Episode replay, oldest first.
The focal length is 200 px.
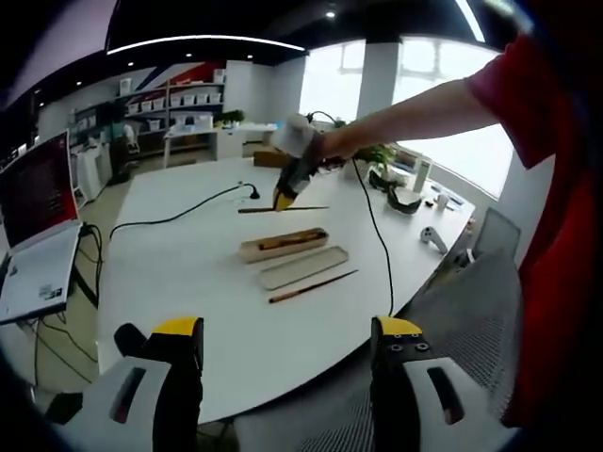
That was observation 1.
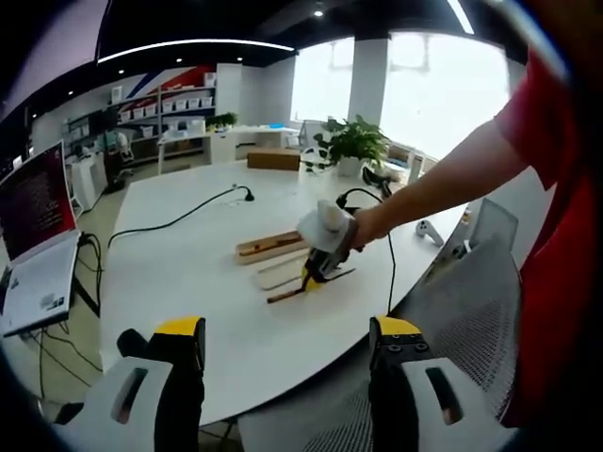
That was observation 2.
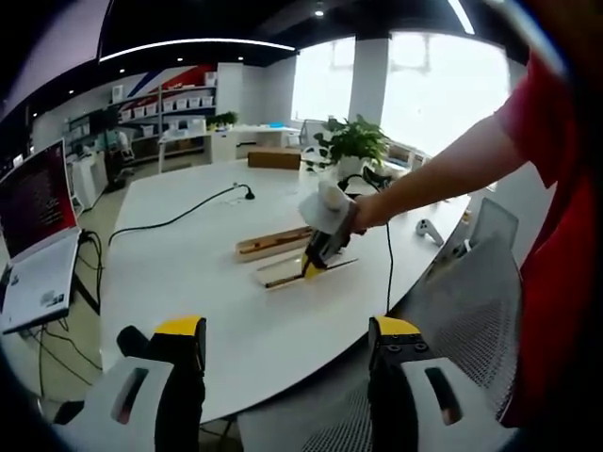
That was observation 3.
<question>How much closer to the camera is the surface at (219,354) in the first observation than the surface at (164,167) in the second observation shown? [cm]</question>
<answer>313.7 centimetres</answer>
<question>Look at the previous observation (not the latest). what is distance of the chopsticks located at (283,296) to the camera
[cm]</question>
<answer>37.9 centimetres</answer>
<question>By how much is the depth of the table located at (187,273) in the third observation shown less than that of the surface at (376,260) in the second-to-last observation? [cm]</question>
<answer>10.4 centimetres</answer>
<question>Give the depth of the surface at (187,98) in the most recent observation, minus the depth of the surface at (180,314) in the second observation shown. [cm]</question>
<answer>372.8 centimetres</answer>
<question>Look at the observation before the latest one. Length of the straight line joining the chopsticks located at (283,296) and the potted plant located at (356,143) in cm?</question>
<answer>92.5 centimetres</answer>
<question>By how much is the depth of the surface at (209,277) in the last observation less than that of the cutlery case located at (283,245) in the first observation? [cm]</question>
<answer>10.4 centimetres</answer>
